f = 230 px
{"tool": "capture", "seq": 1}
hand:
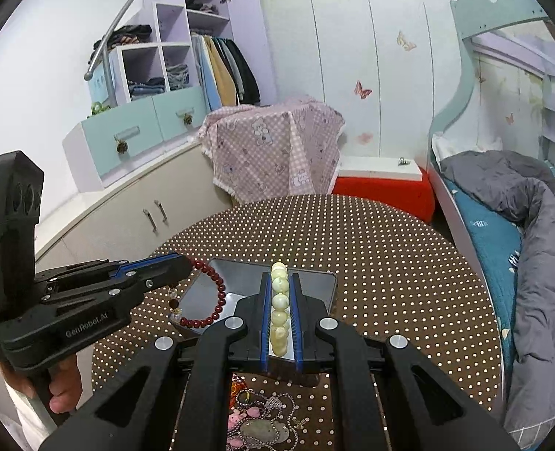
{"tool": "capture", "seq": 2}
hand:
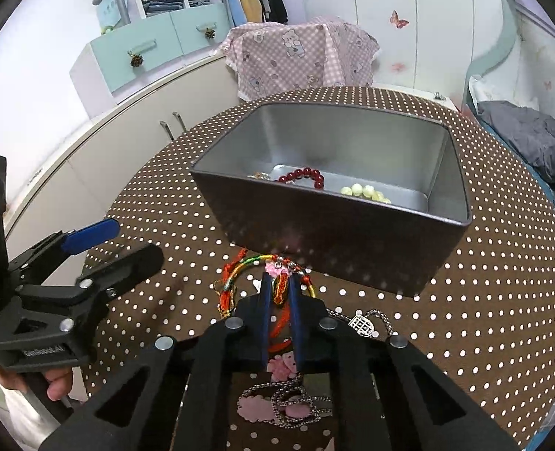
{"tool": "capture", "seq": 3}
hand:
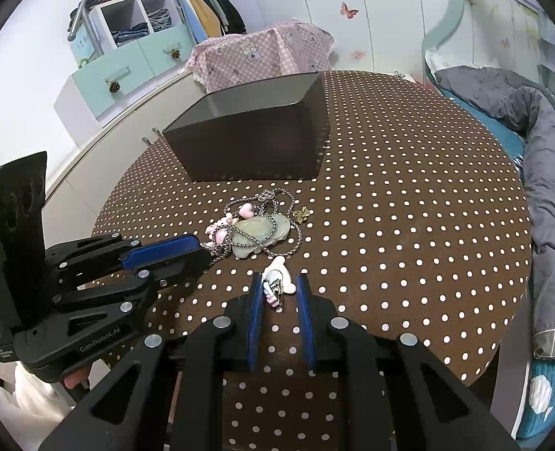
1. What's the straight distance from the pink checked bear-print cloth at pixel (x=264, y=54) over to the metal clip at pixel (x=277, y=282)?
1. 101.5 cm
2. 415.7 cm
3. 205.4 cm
1. 101.5 cm
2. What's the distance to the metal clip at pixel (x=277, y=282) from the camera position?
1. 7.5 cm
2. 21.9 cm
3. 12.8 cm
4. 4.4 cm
3. 12.8 cm
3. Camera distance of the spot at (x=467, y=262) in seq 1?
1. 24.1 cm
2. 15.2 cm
1. 24.1 cm
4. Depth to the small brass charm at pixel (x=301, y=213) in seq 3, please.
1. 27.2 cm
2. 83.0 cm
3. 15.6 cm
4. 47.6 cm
3. 15.6 cm
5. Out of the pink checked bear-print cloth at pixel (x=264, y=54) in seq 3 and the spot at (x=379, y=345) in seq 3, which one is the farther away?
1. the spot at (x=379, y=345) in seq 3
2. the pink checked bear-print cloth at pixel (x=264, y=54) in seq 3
2. the pink checked bear-print cloth at pixel (x=264, y=54) in seq 3
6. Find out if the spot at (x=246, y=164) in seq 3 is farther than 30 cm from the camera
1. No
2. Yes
1. No
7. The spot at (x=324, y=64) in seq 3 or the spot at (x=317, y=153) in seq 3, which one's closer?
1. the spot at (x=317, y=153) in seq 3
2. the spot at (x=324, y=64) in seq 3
1. the spot at (x=317, y=153) in seq 3
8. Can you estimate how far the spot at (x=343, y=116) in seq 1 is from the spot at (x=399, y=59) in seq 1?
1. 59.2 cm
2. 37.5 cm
1. 59.2 cm
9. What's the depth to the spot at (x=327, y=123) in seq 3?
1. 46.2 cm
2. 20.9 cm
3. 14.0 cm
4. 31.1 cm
2. 20.9 cm
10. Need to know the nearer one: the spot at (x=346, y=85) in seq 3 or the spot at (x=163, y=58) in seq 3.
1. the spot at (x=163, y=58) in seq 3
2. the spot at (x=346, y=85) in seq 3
2. the spot at (x=346, y=85) in seq 3
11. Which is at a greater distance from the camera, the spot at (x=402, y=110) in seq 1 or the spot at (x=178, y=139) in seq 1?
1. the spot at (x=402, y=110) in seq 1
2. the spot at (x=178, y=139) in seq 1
1. the spot at (x=402, y=110) in seq 1
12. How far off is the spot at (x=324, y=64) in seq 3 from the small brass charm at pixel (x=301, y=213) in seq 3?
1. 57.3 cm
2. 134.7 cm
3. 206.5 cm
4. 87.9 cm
2. 134.7 cm
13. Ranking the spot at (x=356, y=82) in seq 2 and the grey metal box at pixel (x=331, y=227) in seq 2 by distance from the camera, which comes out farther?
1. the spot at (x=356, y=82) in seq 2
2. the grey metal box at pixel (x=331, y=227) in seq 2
1. the spot at (x=356, y=82) in seq 2
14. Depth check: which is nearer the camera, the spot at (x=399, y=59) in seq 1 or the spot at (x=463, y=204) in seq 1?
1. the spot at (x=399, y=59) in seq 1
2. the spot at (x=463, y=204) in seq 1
2. the spot at (x=463, y=204) in seq 1
